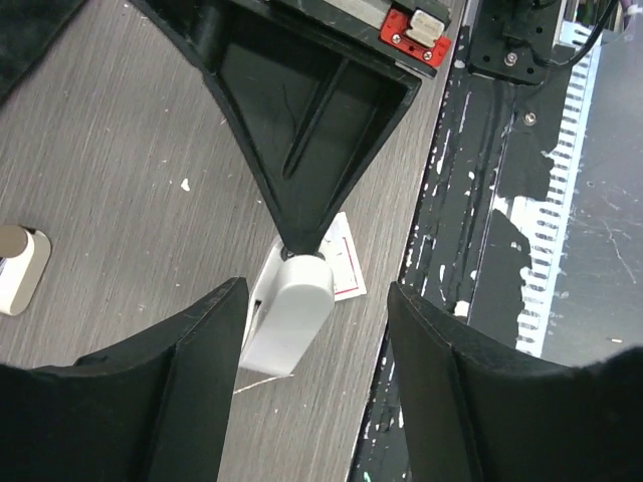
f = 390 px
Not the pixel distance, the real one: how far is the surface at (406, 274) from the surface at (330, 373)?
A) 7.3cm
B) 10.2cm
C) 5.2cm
B
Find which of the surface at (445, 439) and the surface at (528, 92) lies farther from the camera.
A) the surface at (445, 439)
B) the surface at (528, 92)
B
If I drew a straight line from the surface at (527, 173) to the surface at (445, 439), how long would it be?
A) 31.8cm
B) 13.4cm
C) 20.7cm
A
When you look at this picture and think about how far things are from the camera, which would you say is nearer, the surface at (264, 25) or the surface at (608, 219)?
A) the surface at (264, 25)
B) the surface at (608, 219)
A
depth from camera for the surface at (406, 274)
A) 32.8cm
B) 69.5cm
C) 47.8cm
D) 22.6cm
A
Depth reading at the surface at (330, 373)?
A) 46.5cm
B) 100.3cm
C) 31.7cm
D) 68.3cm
C
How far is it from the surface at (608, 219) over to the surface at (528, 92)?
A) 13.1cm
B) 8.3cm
A
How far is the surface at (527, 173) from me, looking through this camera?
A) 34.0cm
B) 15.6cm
A
